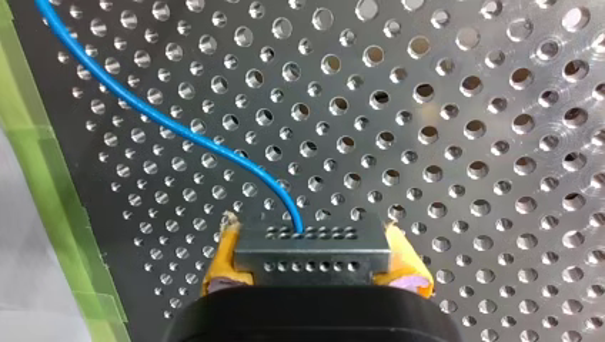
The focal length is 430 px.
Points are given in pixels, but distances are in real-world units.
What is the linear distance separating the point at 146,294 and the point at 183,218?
0.078 m

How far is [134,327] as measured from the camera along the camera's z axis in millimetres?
324

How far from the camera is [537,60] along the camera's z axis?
179mm

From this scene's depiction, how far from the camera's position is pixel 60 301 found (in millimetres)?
341

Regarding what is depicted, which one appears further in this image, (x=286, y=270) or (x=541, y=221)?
(x=541, y=221)

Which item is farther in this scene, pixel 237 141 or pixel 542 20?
pixel 237 141

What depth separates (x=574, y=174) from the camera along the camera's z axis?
7.63 inches

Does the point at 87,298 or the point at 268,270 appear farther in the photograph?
the point at 87,298

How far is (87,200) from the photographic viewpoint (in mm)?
283

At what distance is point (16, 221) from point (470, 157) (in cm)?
31.5

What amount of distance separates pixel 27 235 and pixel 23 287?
0.204ft

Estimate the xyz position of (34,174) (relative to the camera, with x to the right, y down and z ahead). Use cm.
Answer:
(-17.9, -0.6, 28.6)

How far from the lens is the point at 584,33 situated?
171mm

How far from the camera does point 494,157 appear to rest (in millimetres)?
200

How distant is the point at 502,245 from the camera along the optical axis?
0.217 metres

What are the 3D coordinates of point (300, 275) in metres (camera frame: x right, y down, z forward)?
(-0.001, 0.024, 0.112)

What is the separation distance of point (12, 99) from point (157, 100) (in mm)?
103
